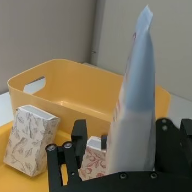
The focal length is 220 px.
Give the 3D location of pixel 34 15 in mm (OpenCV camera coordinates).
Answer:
(-147, -198, 556)

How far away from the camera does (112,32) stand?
75.4 cm

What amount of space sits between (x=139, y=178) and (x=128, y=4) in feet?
2.183

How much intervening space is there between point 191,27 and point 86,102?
381 millimetres

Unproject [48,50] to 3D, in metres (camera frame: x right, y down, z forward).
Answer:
(-0.135, -0.130, 0.650)

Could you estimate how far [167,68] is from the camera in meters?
0.692

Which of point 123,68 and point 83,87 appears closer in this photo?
point 83,87

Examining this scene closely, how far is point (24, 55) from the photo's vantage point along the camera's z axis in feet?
1.903

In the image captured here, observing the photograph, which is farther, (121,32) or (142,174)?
(121,32)

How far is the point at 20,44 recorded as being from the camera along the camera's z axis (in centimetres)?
55.5

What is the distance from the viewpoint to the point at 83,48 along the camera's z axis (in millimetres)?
806

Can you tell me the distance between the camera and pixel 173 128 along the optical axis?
0.693ft

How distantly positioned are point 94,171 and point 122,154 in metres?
0.162

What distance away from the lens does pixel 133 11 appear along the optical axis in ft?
2.263

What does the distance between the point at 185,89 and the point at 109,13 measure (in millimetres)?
361

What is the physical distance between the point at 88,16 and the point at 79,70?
327 millimetres

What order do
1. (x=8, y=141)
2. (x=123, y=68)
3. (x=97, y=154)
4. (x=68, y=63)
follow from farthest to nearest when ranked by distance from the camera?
(x=123, y=68), (x=68, y=63), (x=8, y=141), (x=97, y=154)

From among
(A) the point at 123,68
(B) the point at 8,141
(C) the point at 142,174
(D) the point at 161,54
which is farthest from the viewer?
(A) the point at 123,68

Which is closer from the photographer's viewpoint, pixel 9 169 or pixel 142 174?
pixel 142 174

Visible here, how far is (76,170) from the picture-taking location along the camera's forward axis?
0.478 feet

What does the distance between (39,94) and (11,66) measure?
0.131 m

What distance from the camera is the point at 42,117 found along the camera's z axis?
335 mm

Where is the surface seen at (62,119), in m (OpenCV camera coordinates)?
(-0.052, 0.038, 0.354)
